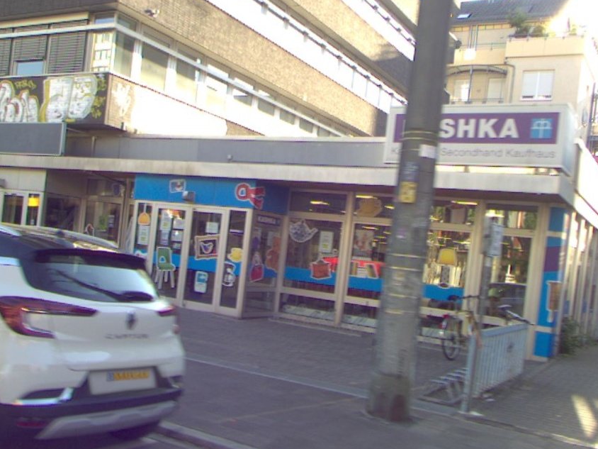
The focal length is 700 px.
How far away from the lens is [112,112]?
1742 cm

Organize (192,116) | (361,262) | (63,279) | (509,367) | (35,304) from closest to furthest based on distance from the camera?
1. (35,304)
2. (63,279)
3. (509,367)
4. (361,262)
5. (192,116)

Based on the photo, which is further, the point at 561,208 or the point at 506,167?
the point at 561,208

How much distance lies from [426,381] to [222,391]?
338 cm

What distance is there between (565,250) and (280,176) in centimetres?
546

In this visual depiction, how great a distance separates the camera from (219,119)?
2137 cm

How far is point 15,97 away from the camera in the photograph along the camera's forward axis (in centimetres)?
1890

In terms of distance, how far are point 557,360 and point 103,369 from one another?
1038 cm

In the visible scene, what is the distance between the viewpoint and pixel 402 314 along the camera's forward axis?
7.15m

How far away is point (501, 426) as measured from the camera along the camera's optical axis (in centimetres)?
760

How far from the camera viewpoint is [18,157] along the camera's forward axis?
1775 centimetres

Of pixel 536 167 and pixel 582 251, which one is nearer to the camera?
pixel 536 167

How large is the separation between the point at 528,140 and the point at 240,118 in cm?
1364

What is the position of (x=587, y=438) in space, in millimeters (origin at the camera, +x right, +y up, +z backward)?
(3033, -2184, -7496)

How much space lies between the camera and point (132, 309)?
4721 millimetres

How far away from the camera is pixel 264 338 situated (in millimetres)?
12397

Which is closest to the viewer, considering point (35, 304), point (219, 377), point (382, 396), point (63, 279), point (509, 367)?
point (35, 304)

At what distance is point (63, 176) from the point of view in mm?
17657

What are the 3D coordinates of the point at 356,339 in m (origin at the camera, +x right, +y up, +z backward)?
(1.08, -2.13, -13.47)

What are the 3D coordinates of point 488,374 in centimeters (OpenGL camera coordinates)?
(228, -174, -852)

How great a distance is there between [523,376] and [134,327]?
8.05 m

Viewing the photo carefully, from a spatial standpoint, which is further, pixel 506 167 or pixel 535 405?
pixel 506 167

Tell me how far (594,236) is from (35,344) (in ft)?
51.3
